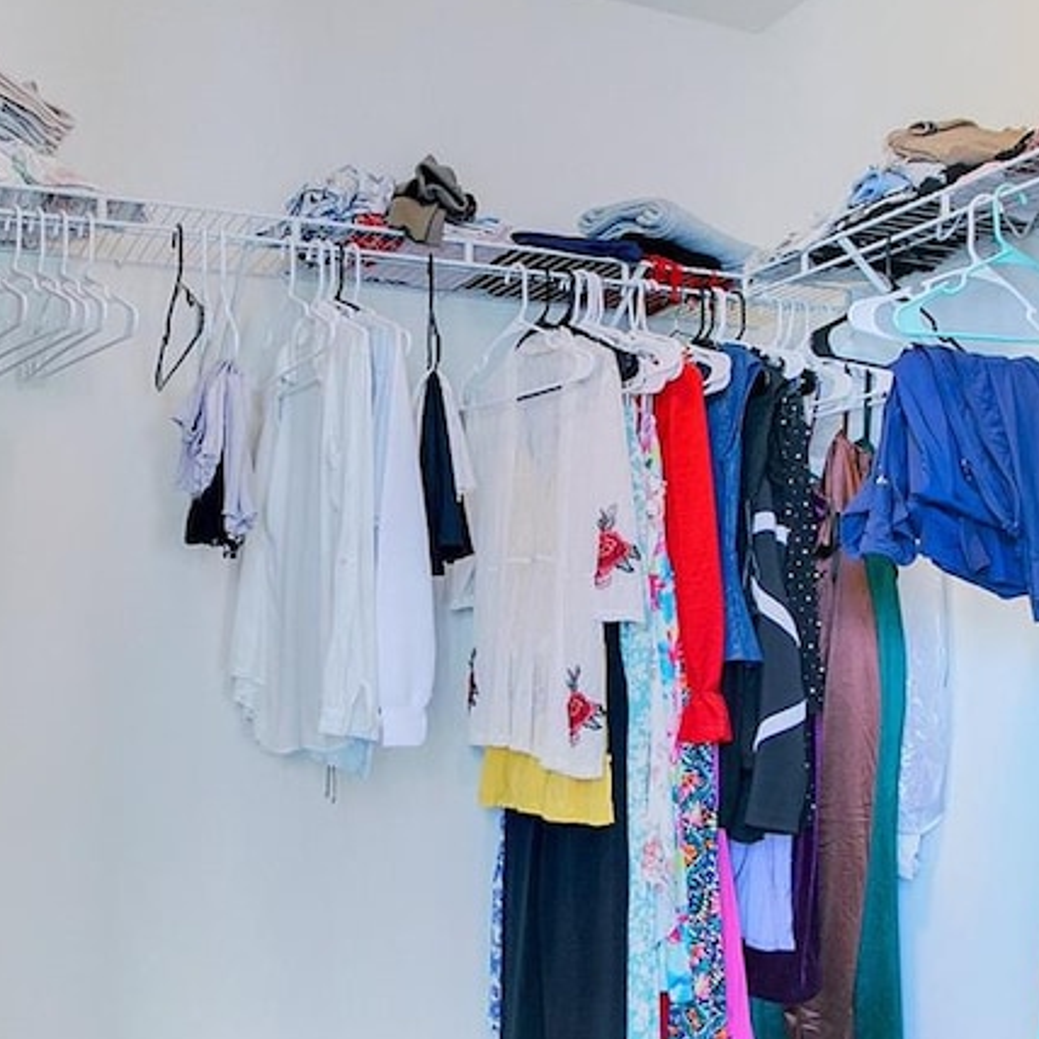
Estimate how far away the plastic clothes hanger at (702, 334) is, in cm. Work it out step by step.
Endpoints: (709, 287), (711, 396)
Real size ≈ 19.8 cm
Size in pixels = √((711 - 709)² + (396 - 287)²) = 109 px
Focal length ≈ 1260 px
Distance = focal length · real size / size in pixels = 1260 · 19.8 / 109 = 228.9 cm
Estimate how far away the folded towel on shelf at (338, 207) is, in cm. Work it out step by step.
Endpoints: (281, 232), (396, 232)
Real size ≈ 21.5 cm
Size in pixels = 396 - 281 = 115 px
Distance = focal length · real size / size in pixels = 1260 · 21.5 / 115 = 235.6 cm
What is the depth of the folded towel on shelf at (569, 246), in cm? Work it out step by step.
Endpoints: (510, 241), (643, 255)
Real size ≈ 26.0 cm
Size in pixels = √((643 - 510)² + (255 - 241)²) = 134 px
Distance = focal length · real size / size in pixels = 1260 · 26.0 / 134 = 244.5 cm
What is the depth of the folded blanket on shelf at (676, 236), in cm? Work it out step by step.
Endpoints: (583, 214), (750, 258)
Real size ≈ 34.5 cm
Size in pixels = √((750 - 583)² + (258 - 214)²) = 173 px
Distance = focal length · real size / size in pixels = 1260 · 34.5 / 173 = 251.3 cm
